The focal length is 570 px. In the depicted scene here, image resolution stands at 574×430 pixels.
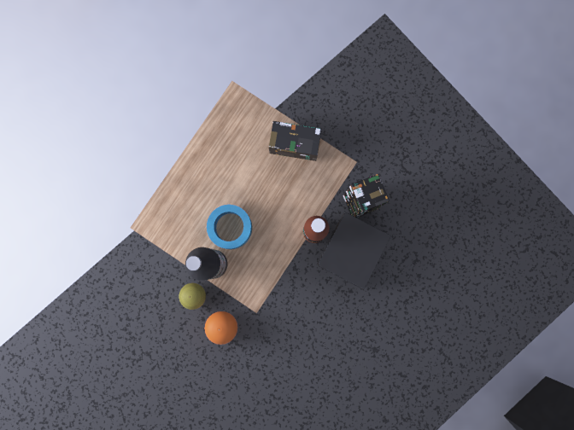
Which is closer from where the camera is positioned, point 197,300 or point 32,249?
point 197,300

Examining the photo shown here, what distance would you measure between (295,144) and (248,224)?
236 millimetres

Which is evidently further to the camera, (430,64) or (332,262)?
(430,64)

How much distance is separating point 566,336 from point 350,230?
140.0 cm

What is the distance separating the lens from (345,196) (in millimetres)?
1465

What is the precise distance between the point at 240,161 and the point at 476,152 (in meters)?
0.627

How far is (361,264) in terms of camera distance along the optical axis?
55.42 inches

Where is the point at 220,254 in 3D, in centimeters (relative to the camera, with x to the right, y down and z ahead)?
(-16.3, 9.8, 140.9)

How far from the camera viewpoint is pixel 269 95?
94.90 inches

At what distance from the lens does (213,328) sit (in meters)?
1.404

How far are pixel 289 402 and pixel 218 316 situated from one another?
0.954ft

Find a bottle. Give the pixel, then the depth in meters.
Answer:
(315,229), 1.266 meters

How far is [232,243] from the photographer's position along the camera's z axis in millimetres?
1448

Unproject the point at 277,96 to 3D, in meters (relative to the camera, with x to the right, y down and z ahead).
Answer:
(-0.041, -0.499, 2.409)

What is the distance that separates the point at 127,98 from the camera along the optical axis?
2415 mm

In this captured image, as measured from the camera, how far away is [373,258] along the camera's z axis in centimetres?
140.9

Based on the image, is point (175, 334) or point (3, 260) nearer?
point (175, 334)

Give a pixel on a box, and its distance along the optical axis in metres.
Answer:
(295,141), 1.441 metres

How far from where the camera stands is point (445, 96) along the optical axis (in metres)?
1.527
